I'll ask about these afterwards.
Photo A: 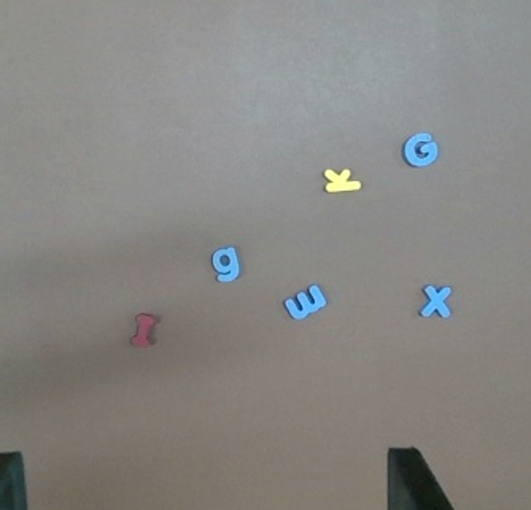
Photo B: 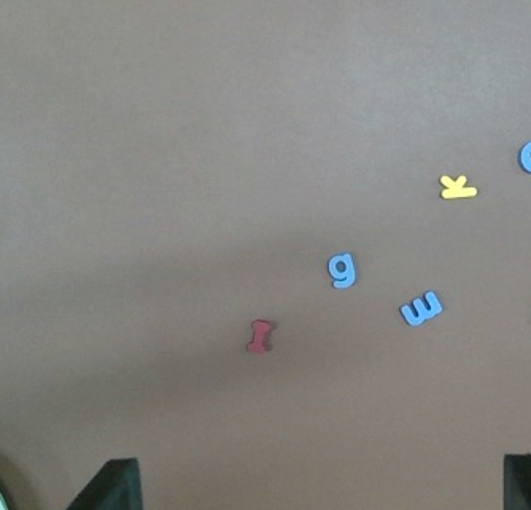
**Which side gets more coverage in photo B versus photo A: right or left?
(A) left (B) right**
(A)

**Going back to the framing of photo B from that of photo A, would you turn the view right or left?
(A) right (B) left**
(B)

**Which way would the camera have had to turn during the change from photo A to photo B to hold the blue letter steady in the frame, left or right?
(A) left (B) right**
(B)

